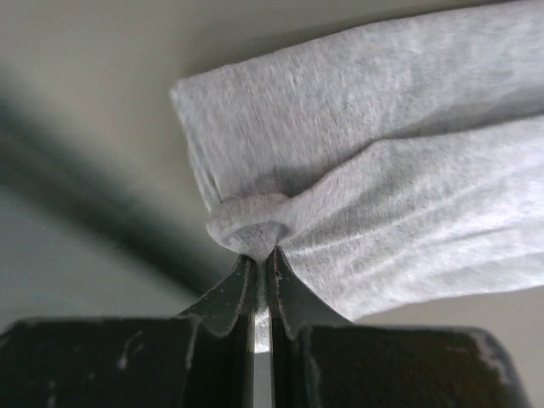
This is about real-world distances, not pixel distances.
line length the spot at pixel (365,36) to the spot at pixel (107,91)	9.9 centimetres
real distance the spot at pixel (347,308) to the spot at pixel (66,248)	17.0 centimetres
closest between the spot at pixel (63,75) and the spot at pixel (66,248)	the spot at pixel (63,75)
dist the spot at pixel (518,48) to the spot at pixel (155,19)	13.7 centimetres
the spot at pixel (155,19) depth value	11.2 centimetres
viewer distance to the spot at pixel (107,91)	12.5 centimetres
